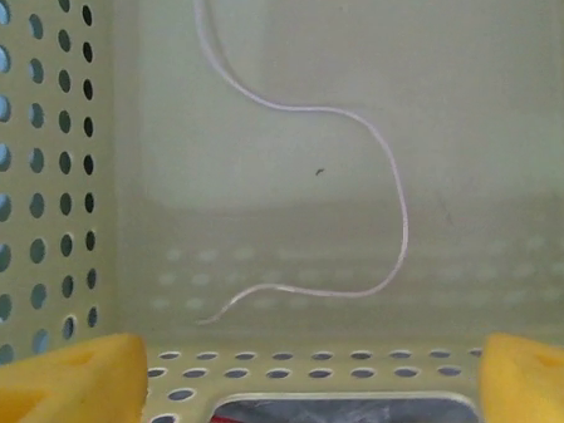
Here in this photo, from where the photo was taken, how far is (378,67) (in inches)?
7.87

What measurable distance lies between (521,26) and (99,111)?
17.7 cm

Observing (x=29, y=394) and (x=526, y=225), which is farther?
(x=526, y=225)

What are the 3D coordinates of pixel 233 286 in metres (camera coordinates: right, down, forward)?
(-0.020, 0.031, 0.212)

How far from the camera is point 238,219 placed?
0.21 meters

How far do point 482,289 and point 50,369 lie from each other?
0.17m

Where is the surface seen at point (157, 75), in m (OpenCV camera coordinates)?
(-0.053, -0.058, 0.210)

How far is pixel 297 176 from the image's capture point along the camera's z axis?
206 millimetres

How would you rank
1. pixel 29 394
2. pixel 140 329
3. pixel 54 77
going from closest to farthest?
pixel 29 394
pixel 54 77
pixel 140 329

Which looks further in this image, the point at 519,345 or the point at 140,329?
the point at 140,329

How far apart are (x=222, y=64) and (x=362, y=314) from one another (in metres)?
0.12

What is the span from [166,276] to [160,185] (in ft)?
0.13

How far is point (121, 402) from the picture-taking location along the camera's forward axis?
0.09 m

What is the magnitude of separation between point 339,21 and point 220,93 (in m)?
0.06

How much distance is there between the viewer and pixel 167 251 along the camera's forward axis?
8.44 inches

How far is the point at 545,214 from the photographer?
0.20 m

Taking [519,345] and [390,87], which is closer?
[519,345]

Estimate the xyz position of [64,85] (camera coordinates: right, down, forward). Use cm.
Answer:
(-7.9, -4.6, 18.1)

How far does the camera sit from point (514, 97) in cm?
19.4

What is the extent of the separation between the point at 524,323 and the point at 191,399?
134 millimetres

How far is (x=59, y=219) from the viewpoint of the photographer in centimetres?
17.7

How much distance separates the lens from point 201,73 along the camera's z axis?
208 mm

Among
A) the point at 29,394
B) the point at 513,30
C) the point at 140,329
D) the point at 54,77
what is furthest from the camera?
the point at 140,329
